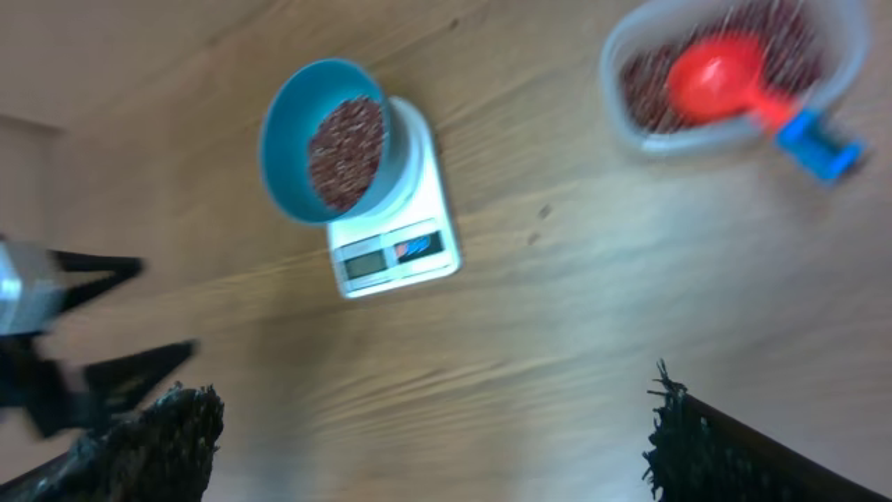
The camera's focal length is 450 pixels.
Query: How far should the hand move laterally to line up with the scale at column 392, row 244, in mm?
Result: From here, 59 mm to the left.
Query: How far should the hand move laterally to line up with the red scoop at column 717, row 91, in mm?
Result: From here, 203 mm to the right.
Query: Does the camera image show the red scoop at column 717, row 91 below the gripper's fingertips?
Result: No.
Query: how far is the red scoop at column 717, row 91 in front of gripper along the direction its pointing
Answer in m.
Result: About 0.283 m.
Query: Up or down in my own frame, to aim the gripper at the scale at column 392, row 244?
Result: The gripper should go down.
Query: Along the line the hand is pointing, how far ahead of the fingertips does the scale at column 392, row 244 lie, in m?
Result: 0.391 m ahead.
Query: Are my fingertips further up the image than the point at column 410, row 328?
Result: No.
